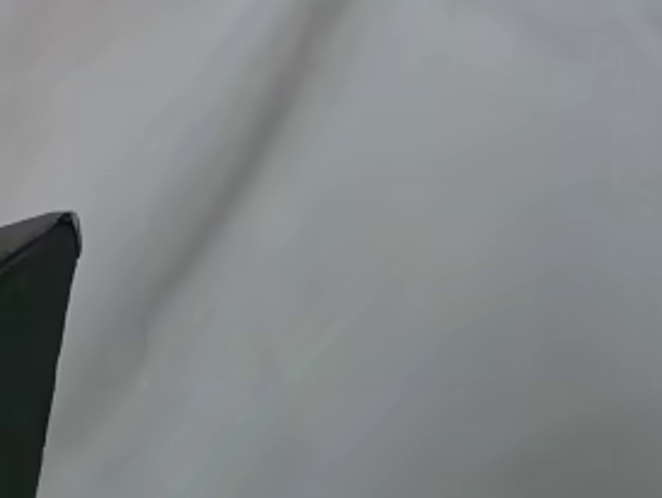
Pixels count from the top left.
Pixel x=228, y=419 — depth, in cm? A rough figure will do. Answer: 18 cm
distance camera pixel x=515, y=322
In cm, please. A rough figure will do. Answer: 19 cm
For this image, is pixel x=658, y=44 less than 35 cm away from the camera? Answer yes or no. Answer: yes
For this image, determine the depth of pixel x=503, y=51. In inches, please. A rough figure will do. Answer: 9 in
